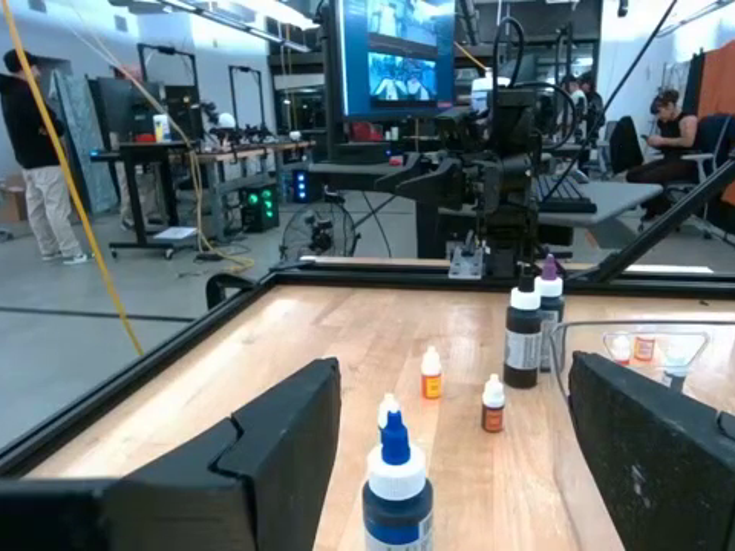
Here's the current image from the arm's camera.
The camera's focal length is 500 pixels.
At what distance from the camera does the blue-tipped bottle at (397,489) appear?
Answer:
8.9 inches
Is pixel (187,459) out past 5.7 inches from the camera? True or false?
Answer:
false
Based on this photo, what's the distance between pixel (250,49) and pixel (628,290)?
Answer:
212.5 inches
